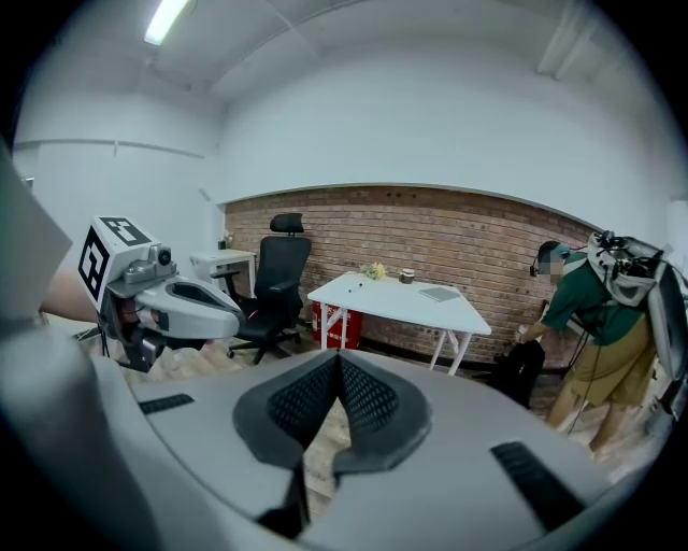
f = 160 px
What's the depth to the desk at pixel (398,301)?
About 736mm.
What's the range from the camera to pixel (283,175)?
About 1384mm.
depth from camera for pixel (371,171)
About 1074mm.
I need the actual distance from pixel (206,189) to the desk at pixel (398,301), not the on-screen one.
About 2776mm.
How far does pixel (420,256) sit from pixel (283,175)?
About 1429mm.
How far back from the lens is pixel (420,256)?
About 1170mm.
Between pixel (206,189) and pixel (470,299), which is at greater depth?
Pixel (206,189).
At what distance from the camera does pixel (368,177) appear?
About 1090mm.
